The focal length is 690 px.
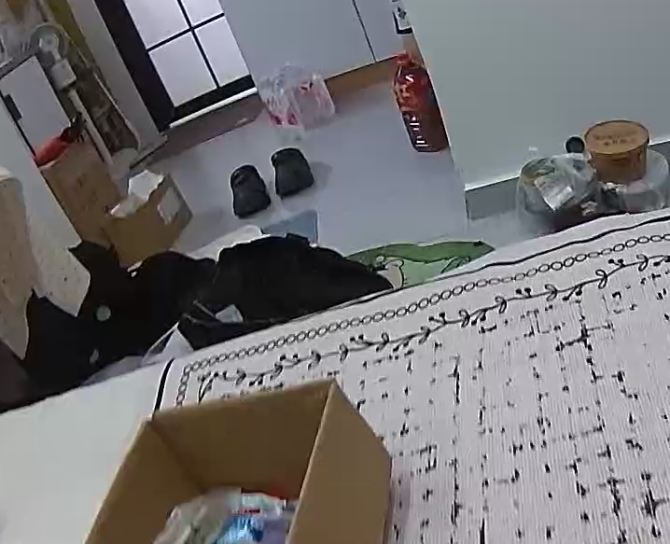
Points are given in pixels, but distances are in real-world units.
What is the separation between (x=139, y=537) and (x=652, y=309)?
0.398 m

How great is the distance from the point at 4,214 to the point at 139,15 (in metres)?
2.393

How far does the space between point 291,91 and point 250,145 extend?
298 millimetres

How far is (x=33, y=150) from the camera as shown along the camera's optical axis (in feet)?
9.013

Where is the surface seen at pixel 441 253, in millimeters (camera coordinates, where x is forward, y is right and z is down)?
(1539, 235, -42)

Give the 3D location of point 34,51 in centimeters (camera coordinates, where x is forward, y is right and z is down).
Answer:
(288.2, -140.5, -103.3)

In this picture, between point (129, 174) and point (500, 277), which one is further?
point (129, 174)

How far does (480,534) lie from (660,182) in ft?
3.788

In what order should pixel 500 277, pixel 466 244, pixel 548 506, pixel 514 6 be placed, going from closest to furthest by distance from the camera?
pixel 548 506 < pixel 500 277 < pixel 514 6 < pixel 466 244

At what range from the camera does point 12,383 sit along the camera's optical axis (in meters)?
1.588

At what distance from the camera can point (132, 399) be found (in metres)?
0.698

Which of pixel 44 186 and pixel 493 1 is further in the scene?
pixel 44 186

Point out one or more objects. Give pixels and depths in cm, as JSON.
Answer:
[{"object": "box", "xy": [329, 526], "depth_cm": 35.5}]

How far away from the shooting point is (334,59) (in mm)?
2705

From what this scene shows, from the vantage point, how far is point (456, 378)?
1.698 ft

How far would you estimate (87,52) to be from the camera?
10.461 ft

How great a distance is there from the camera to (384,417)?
0.520 meters

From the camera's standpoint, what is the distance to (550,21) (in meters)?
1.365
